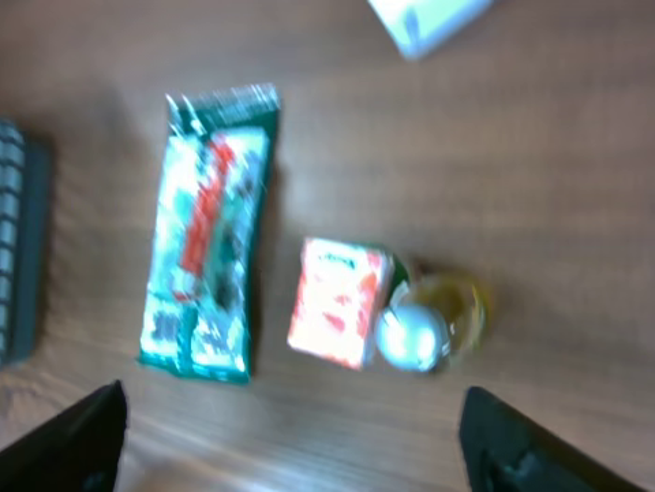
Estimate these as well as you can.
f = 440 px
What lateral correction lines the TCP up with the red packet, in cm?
3.3 centimeters right
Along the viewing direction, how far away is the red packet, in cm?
27.9 centimeters
